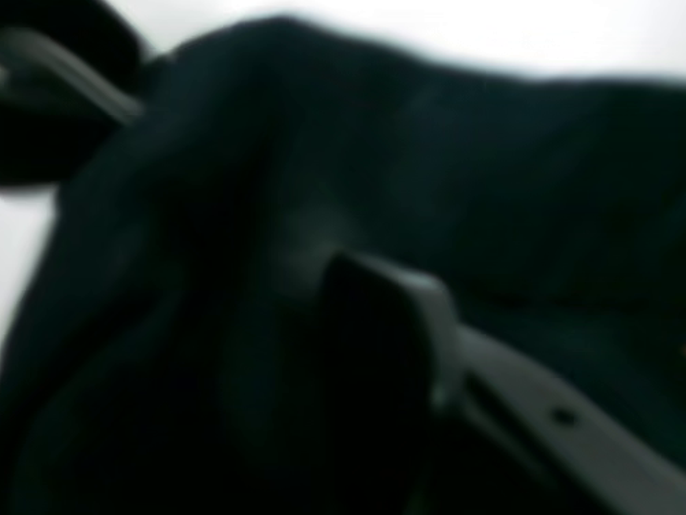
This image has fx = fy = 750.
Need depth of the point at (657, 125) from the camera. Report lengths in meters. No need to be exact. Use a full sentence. The point at (657, 125) is at a depth of 0.24 m.
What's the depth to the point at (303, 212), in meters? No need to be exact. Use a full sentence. The camera is separated from the point at (303, 212) by 0.24 m.
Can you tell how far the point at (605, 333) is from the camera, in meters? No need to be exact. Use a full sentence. From where the picture was taken, the point at (605, 333) is about 0.21 m away.
